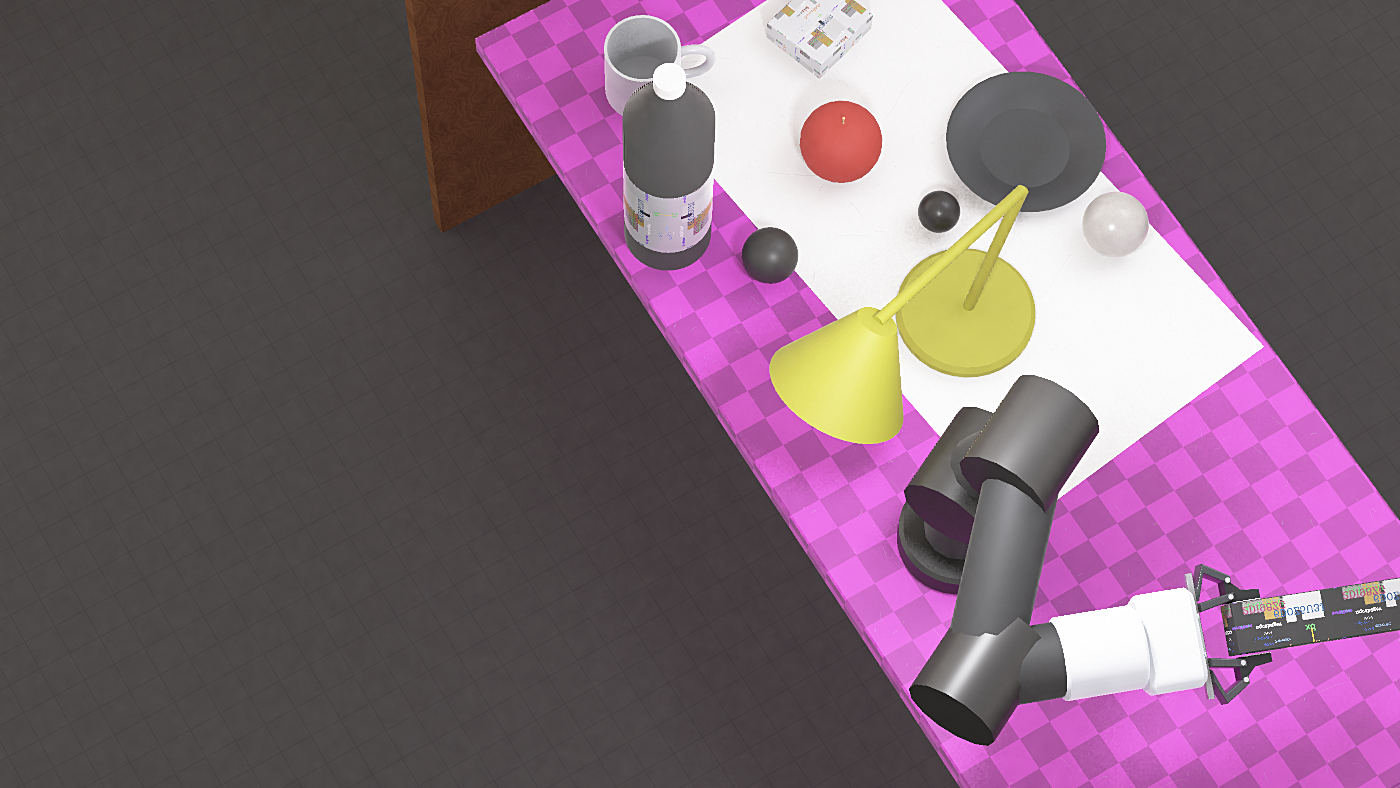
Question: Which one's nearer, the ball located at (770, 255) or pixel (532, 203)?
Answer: The ball located at (770, 255) is in front.

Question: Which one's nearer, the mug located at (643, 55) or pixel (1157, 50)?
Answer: The mug located at (643, 55) is in front.

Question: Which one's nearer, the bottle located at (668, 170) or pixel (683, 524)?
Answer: The bottle located at (668, 170) is in front.

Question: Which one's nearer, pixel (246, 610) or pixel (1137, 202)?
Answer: Pixel (1137, 202) is in front.

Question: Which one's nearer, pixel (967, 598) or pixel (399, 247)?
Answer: Pixel (967, 598) is in front.

